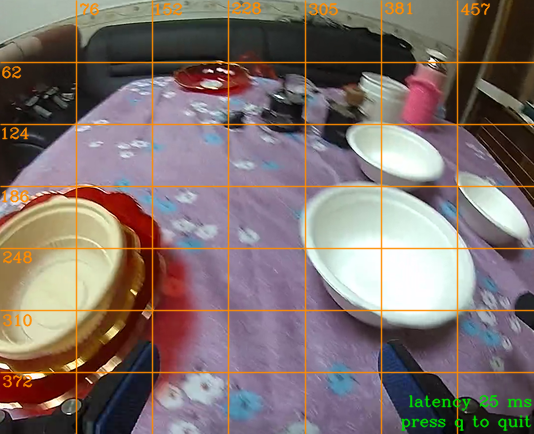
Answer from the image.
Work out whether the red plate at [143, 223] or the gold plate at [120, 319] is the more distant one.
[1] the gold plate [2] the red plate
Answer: [2] the red plate
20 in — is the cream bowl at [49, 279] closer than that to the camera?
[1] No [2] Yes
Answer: [2] Yes
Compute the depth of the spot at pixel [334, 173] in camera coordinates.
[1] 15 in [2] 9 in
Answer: [1] 15 in
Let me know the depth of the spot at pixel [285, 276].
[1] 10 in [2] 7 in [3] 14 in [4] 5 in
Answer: [1] 10 in
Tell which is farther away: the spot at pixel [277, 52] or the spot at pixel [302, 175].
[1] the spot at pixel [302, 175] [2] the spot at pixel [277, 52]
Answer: [2] the spot at pixel [277, 52]
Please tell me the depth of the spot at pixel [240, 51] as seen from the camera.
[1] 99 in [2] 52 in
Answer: [2] 52 in
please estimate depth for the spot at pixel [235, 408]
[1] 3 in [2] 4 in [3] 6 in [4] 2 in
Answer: [3] 6 in
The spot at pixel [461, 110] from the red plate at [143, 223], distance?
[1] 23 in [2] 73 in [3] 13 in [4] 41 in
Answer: [2] 73 in
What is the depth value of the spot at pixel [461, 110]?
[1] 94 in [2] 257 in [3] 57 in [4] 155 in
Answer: [3] 57 in
